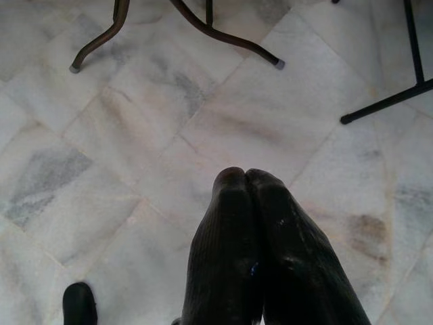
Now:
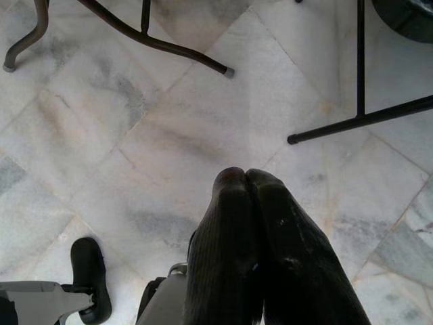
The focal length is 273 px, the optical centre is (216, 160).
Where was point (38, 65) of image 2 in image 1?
[100, 66]
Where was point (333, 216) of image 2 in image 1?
[392, 188]
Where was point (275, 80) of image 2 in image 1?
[321, 69]
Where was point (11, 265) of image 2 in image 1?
[81, 249]
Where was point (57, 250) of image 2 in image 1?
[126, 233]
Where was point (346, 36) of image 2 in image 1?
[381, 29]
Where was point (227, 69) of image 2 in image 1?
[279, 60]
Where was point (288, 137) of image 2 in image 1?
[341, 117]
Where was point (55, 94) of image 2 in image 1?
[117, 90]
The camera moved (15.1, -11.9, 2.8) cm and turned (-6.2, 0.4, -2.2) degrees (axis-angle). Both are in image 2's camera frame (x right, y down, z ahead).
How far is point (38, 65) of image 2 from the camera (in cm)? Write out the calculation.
In image 1: (100, 66)
Lens distortion: small
Without the rotation = (100, 66) rotated by (6.2, -0.4, 2.2) degrees = (97, 26)
Shift in x = 97 - 38 = 59 px
Pixels from centre = 97 - 216 = -119 px
Depth = (focal length × move right - pixels from centre × move ahead) / shift = (273 × 15.1 - (-119) × 2.8) / 59 = (4122.3 - (-333.2)) / 59 = 4455.5 / 59 = 75.5 cm
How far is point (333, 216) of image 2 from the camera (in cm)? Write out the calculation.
In image 1: (392, 188)
Lens distortion: small
Without the rotation = (392, 188) rotated by (6.2, -0.4, 2.2) degrees = (388, 165)
Shift in x = 388 - 333 = 55 px
Pixels from centre = 388 - 216 = 172 px
Depth = (focal length × move right - pixels from centre × move ahead) / shift = (273 × 15.1 - 172 × 2.8) / 55 = (4122.3 - 481.6) / 55 = 3640.7 / 55 = 66.2 cm
